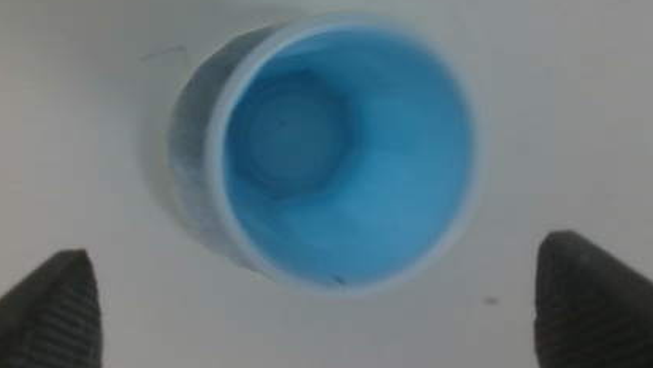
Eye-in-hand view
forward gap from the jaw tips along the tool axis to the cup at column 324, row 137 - 14 centimeters
